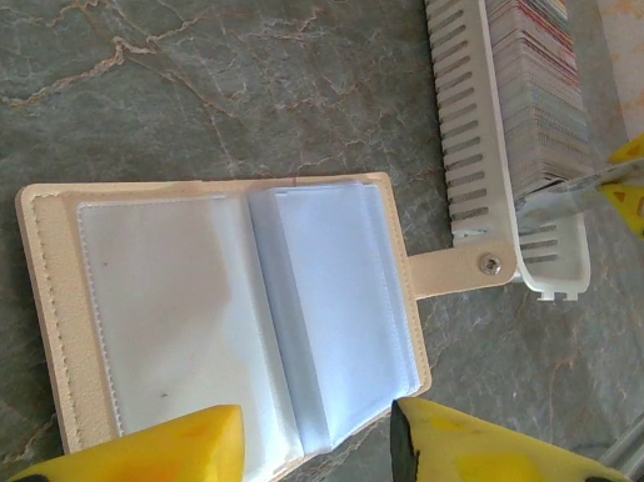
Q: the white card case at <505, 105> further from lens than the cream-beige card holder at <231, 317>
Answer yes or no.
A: Yes
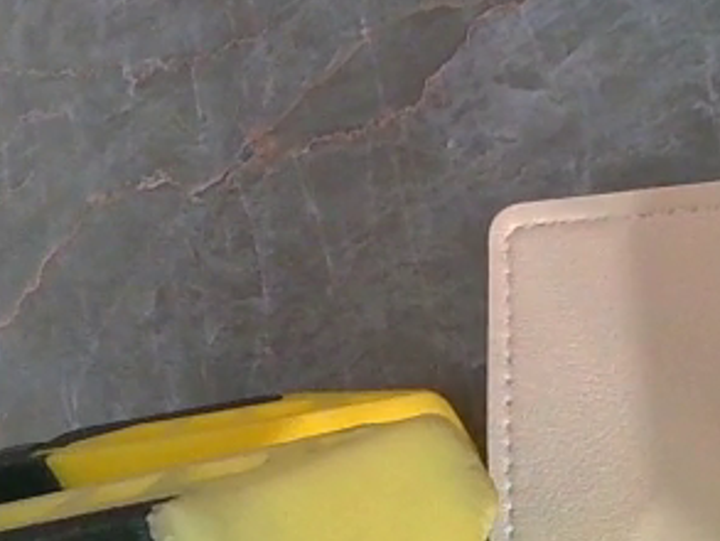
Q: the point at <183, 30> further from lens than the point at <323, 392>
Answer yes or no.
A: Yes
